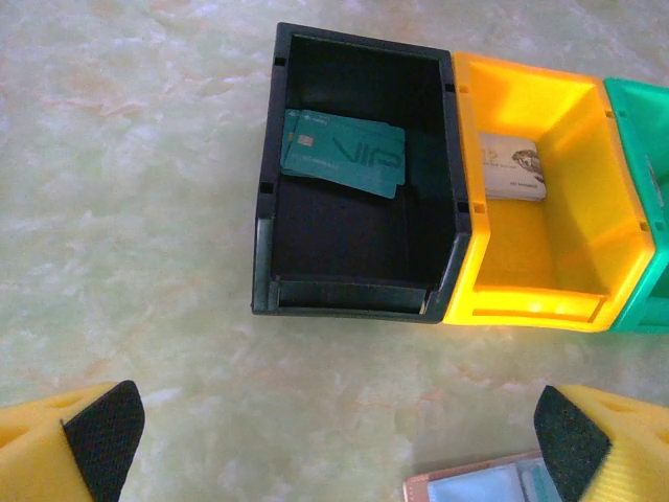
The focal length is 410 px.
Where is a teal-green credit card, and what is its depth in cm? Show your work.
Pixel: (351, 152)
Edges: (292, 138), (403, 164)
Size in pixels = √((403 − 292)² + (164 − 138)²) = 114 px
Real size ≈ 8.8 cm
Depth = focal length × real size / size in pixels = 410 × 8.8 / 114 = 31.6 cm
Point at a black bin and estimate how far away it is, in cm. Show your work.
Pixel: (342, 251)
Edges: (358, 316), (373, 40)
Size in pixels = √((373 − 358)² + (316 − 40)²) = 276 px
Real size ≈ 18.1 cm
Depth = focal length × real size / size in pixels = 410 × 18.1 / 276 = 26.9 cm
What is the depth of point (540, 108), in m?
0.317
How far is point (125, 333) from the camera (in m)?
0.253
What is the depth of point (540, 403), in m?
0.093
